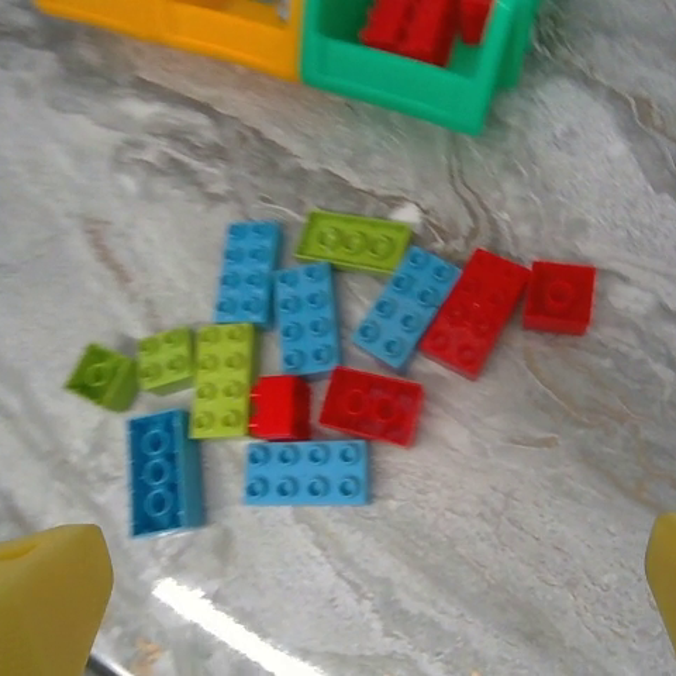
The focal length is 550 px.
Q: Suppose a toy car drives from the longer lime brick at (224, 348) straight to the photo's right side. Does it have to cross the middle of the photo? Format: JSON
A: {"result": "yes"}
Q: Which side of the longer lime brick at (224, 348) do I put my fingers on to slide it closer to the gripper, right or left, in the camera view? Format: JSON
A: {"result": "left"}
